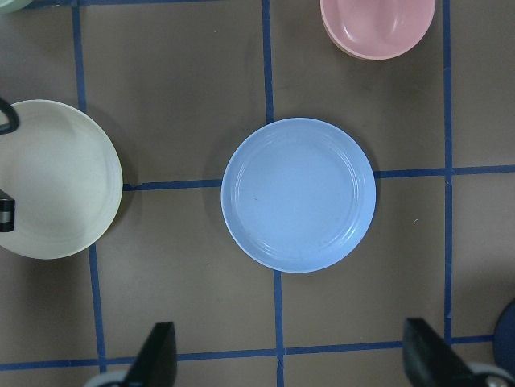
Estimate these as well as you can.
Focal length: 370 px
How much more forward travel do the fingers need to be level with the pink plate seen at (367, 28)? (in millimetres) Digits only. 351
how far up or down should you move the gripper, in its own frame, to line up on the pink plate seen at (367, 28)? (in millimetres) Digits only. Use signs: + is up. 233
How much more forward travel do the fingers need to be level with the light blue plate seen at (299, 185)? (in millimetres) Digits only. 344
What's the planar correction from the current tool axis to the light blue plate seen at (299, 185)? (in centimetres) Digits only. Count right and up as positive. [4.1, 3.1]
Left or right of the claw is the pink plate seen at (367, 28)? right
